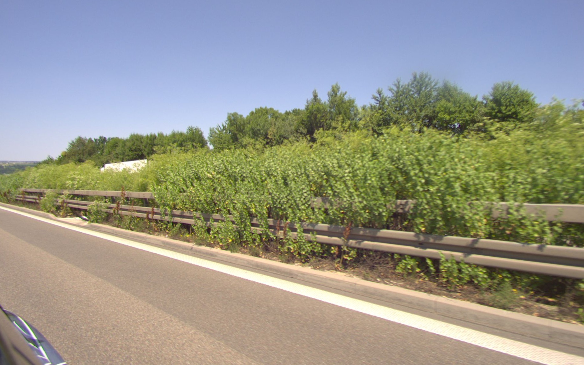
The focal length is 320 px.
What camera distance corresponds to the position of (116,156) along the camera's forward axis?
250 feet

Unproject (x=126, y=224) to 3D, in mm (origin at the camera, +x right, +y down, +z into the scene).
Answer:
(-5468, 1345, 10395)

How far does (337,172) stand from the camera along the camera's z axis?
16.8 ft

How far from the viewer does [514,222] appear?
12.3 ft

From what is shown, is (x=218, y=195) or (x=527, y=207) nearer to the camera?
(x=527, y=207)

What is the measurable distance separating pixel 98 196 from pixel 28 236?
281 cm

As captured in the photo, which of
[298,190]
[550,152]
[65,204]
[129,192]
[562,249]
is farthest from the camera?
[65,204]

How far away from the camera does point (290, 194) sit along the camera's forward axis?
5.82 m

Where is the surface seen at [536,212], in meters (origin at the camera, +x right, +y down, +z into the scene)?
(2.64, 0.31, 3.49)

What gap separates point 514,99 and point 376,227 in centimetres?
2675

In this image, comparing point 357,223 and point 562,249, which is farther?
point 357,223

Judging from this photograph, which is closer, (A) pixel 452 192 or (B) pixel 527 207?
(B) pixel 527 207

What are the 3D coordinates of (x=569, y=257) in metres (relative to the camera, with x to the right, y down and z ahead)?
(2.80, 0.74, 3.27)

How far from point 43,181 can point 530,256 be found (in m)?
20.9

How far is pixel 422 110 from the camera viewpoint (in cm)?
3148

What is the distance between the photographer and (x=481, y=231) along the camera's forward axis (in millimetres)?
3843

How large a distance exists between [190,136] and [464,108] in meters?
44.8

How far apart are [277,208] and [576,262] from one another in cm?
404

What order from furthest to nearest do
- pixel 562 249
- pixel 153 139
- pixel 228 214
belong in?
pixel 153 139
pixel 228 214
pixel 562 249

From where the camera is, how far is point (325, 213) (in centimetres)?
523

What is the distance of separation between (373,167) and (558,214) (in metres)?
2.16

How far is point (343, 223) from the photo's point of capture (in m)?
4.99

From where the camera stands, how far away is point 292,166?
6.18 meters
